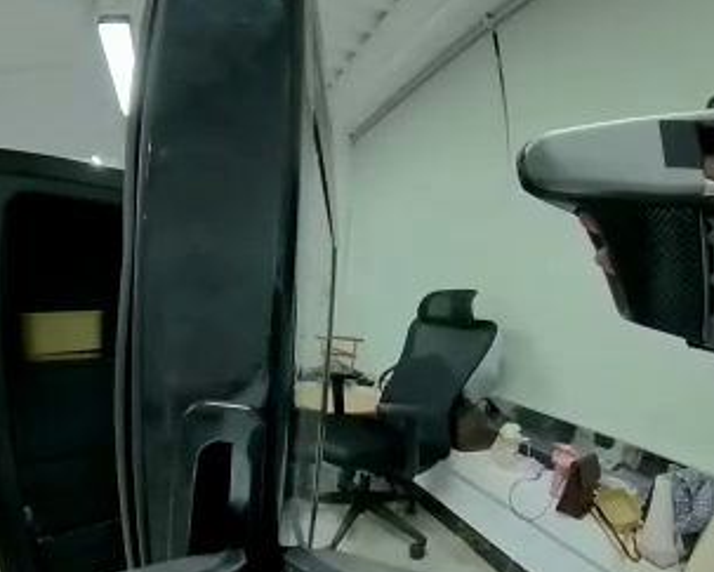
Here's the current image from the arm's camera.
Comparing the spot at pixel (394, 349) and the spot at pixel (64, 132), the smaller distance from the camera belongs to the spot at pixel (394, 349).
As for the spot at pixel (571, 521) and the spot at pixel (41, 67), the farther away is the spot at pixel (41, 67).
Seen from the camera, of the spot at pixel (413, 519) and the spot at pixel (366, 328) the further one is the spot at pixel (366, 328).
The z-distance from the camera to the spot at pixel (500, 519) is 1.2 m.
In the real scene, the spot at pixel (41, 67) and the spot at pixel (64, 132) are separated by 1.1 m, point to point.
